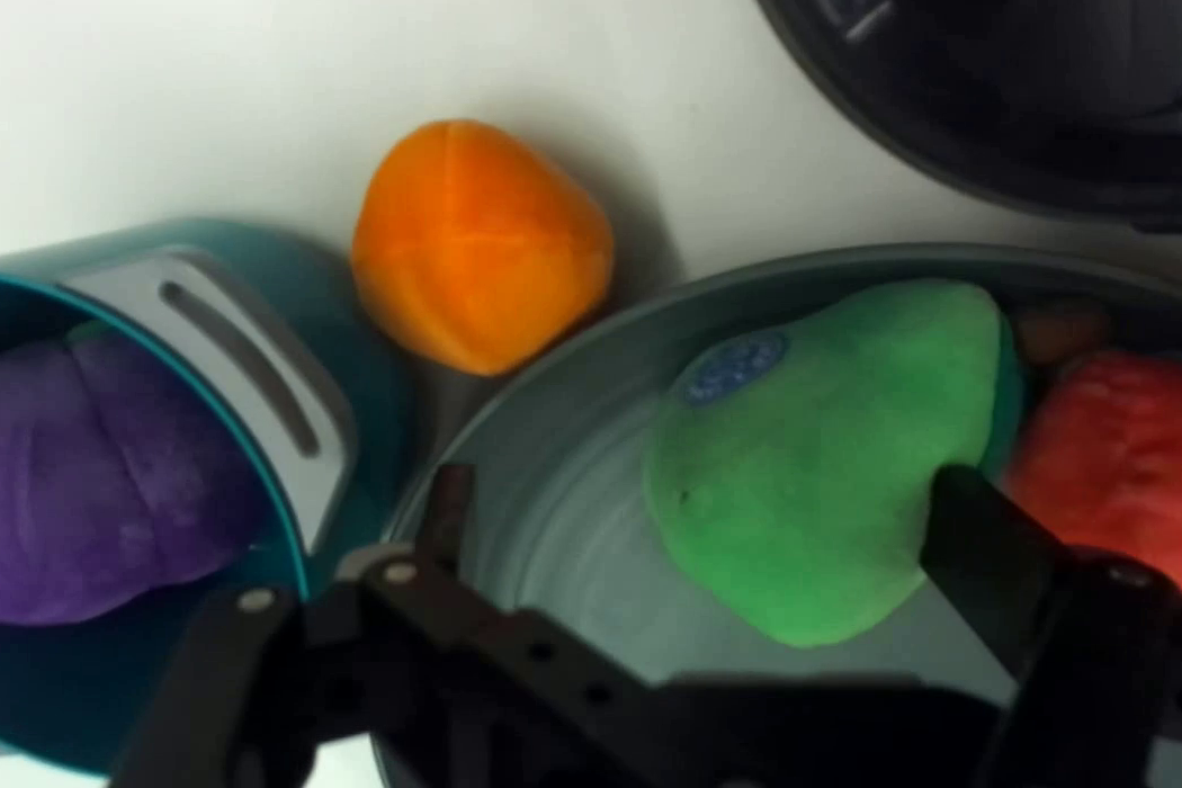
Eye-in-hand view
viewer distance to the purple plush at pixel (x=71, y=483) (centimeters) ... 17.4
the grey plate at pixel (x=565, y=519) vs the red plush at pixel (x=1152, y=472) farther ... grey plate
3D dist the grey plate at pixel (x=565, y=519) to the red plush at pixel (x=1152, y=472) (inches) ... 5.0
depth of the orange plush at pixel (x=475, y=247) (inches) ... 6.4
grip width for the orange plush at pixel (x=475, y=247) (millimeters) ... 53
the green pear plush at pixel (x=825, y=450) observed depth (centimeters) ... 14.6
